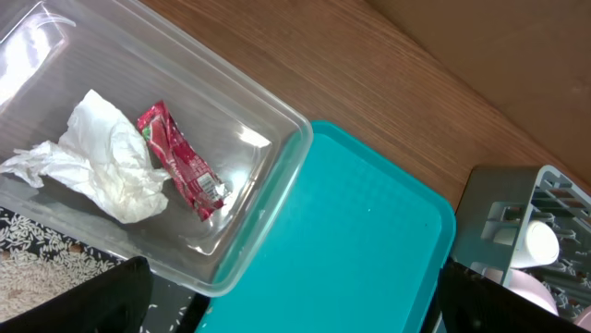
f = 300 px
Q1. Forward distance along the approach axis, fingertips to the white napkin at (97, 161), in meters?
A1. 0.188 m.

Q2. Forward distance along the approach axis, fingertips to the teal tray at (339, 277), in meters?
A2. 0.229 m.

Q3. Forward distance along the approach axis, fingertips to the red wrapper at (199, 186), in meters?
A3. 0.208 m.

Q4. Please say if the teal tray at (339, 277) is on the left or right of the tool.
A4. Right.

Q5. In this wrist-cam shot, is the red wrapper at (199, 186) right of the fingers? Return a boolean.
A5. False

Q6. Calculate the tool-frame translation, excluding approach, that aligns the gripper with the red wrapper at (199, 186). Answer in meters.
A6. 0.104 m to the left and 0.087 m down.

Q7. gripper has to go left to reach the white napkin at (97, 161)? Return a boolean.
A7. True

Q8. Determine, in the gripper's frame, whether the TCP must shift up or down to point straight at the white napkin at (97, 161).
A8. Down.

